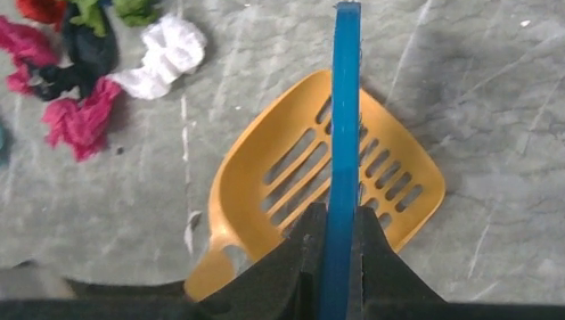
Question: Distance of the surface at (140, 262) from the lens (inches)?
Answer: 15.1 inches

Question: Checking: how far is the scoop at (237, 206) from my camera right now (inches)?
Answer: 11.3 inches

Question: i need the depth for the surface at (248, 174)
Use inches.
Answer: 11.7 inches

Question: Does the surface at (367, 88) appear closer to the camera than the surface at (14, 103) in this picture?
Answer: yes

